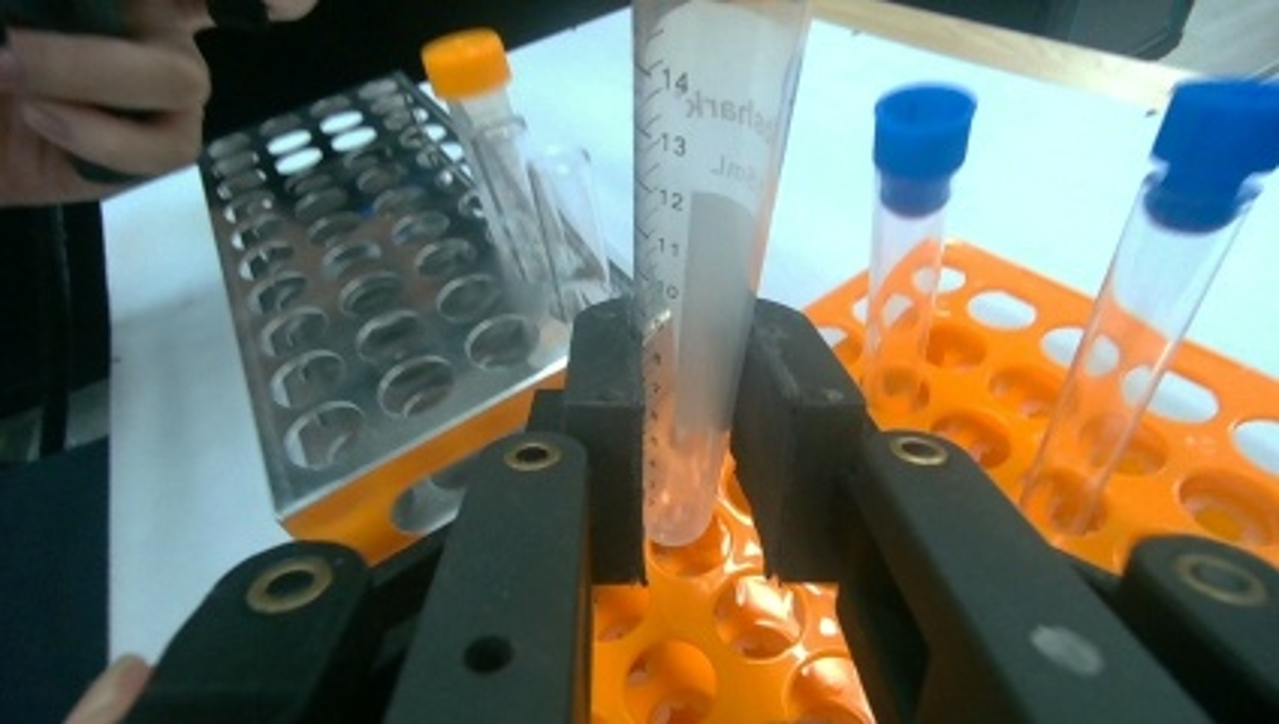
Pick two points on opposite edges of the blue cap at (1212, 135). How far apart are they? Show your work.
Physical size: about 2.1 cm
Endpoints: (1212, 82), (1212, 227)
Size in pixels = 227 - 82 = 145 px
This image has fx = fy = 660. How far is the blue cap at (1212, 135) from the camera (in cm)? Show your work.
Distance = focal length * physical size / size in pixels = 660 * 2.1 / 145 = 9.6 cm
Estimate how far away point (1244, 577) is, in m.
0.058
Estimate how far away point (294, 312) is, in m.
0.189
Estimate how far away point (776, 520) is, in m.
0.083
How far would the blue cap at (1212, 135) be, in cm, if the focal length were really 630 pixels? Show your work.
Distance = focal length * physical size / size in pixels = 630 * 2.1 / 145 = 9.1 cm
